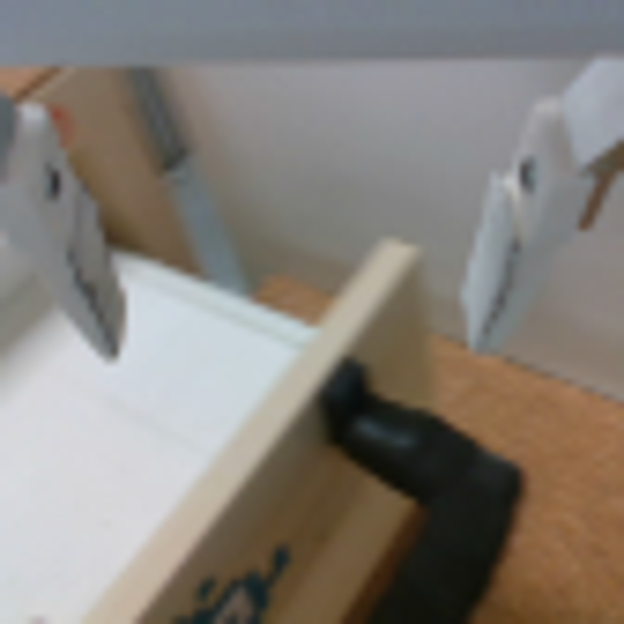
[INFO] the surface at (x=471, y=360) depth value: 19.3 inches
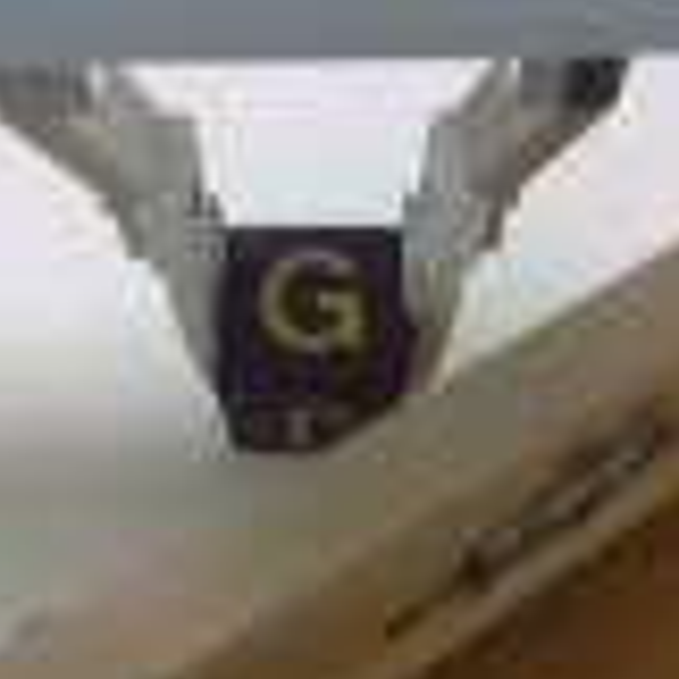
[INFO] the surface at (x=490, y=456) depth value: 5.1 inches
